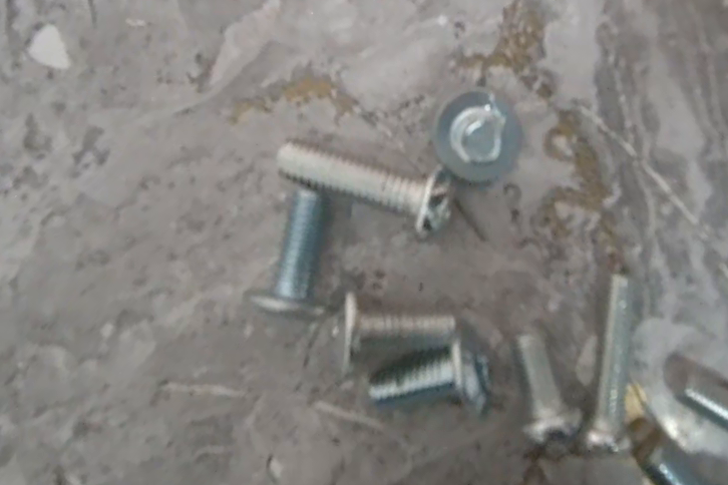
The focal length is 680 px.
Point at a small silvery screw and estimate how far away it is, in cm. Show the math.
Position in the image: (603, 436)
Opposite edges: (602, 450), (620, 273)
Span in pixels = √((620 − 602)² + (450 − 273)²) = 178 px
Real span ≈ 2.3 cm
Distance = focal length × real span / span in pixels = 680 × 2.3 / 178 = 8.8 cm
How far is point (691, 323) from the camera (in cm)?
9.1
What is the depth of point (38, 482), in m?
0.09
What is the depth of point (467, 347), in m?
0.09
